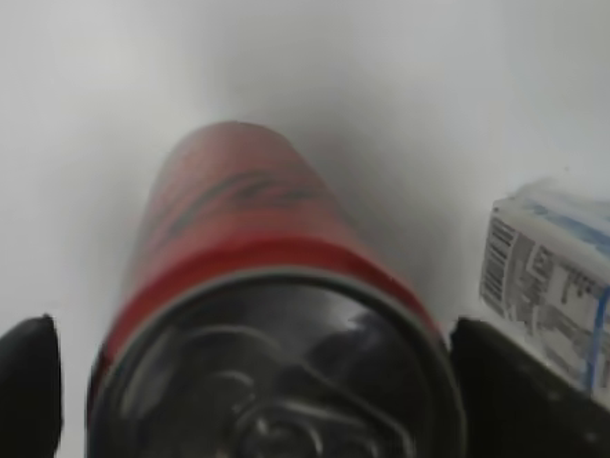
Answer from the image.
The white-and-blue milk carton at pixel (591, 301) sits 0.10 m from the gripper's fingertips.
